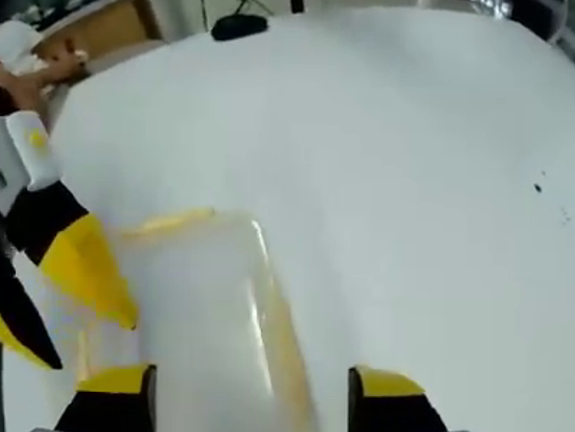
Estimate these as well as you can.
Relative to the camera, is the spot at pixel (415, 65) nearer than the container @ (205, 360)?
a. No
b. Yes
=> a
